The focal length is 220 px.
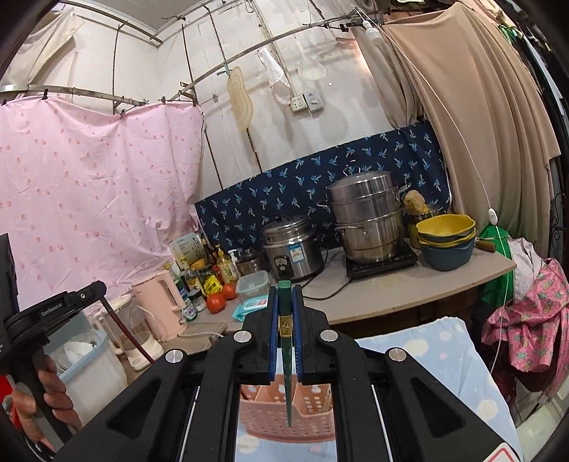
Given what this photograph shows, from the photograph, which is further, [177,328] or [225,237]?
[225,237]

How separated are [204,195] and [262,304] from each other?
928 millimetres

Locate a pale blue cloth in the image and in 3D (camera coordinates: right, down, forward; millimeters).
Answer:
[445, 359], at (343, 261, 329)

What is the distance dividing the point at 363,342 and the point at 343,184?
1.708 ft

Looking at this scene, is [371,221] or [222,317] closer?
[371,221]

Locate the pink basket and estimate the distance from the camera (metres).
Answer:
(268, 419), 0.268 metres

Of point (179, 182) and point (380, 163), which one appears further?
point (179, 182)

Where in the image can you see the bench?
(391, 295)

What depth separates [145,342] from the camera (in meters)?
0.578

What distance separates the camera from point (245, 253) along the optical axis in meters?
1.210

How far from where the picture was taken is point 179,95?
1.056 meters

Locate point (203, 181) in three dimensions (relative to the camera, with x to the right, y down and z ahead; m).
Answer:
(-0.545, -0.382, 1.354)

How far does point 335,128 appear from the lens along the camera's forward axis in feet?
3.610

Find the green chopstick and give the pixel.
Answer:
(287,354)

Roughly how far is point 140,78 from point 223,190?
1.152m

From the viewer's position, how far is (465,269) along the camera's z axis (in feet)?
1.836

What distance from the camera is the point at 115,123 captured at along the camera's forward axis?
2.497ft

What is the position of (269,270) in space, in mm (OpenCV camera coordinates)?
(-89, 174, 1199)

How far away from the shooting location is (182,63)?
1138mm

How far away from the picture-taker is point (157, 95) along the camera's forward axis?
42.61 inches

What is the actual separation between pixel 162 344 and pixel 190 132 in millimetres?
1176
